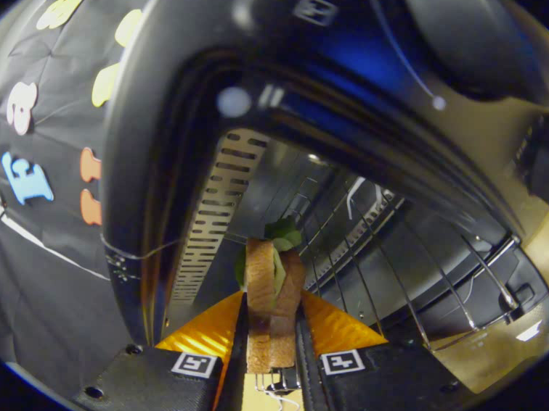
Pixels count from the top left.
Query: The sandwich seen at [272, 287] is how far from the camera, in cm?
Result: 11.1 cm
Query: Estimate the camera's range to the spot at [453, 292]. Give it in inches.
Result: 4.3 in
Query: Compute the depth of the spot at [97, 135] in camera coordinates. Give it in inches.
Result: 19.4 in
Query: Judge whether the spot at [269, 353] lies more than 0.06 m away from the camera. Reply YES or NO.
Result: YES
